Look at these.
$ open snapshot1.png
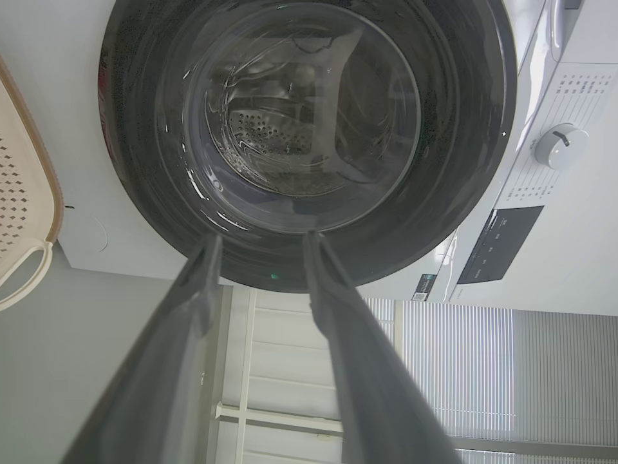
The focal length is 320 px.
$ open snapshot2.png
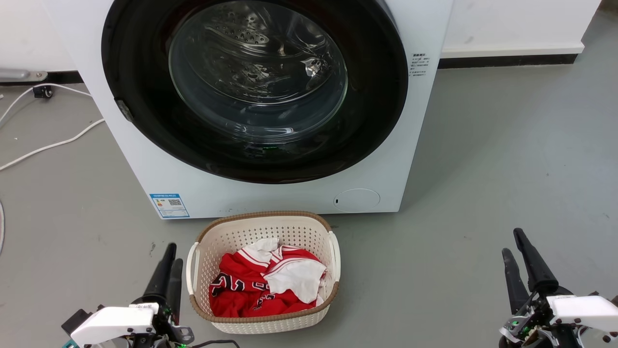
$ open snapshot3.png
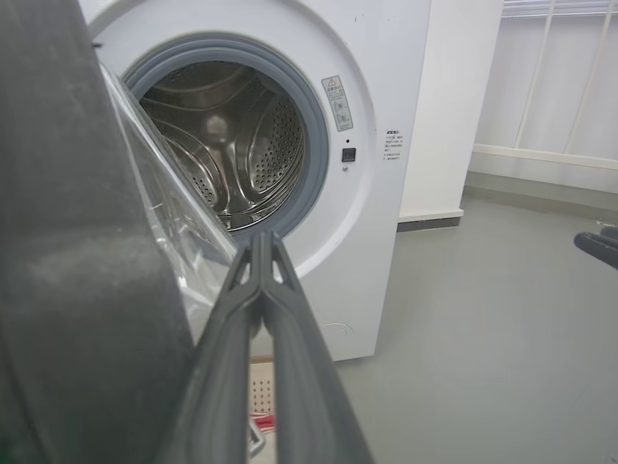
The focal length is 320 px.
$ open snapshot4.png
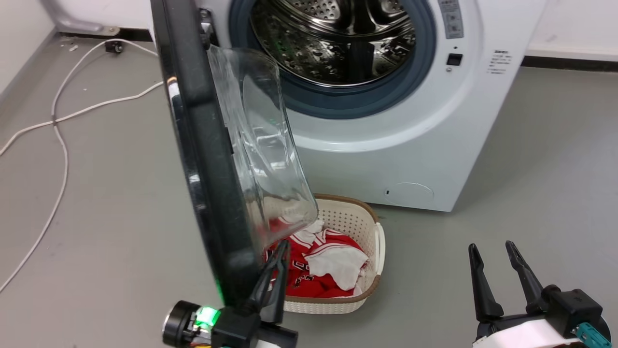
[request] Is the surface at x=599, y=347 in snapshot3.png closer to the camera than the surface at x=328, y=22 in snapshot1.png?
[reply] No.
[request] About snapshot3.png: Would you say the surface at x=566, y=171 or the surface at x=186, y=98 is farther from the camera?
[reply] The surface at x=566, y=171.
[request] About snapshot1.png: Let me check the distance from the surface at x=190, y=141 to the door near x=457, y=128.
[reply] 34.3 centimeters.
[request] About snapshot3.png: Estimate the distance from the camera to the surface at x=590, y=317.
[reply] 90.7 centimeters.
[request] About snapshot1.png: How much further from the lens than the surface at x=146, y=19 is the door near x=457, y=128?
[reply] 7.3 centimeters.
